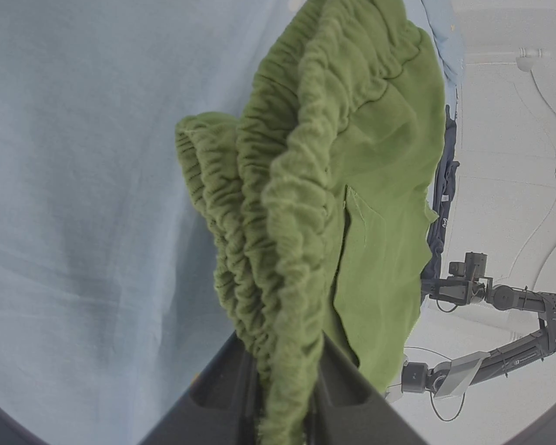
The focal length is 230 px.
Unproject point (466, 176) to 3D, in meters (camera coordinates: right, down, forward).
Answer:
(0.871, -0.197, 0.842)

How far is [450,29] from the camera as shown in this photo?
0.44 metres

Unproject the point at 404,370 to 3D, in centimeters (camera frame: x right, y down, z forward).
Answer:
(32.9, 39.2, 48.7)

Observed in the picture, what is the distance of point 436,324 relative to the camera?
83.9 cm

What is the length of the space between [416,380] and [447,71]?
3.267 ft

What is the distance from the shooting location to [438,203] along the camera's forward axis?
1.913 ft

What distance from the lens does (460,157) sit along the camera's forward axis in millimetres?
866

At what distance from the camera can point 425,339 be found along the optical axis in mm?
854

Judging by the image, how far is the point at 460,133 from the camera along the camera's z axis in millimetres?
874

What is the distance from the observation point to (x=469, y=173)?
0.83 m

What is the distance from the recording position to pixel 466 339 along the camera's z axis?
73.4cm

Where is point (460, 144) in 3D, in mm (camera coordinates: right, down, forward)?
(890, -361, 867)

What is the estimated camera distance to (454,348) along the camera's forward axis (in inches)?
29.79
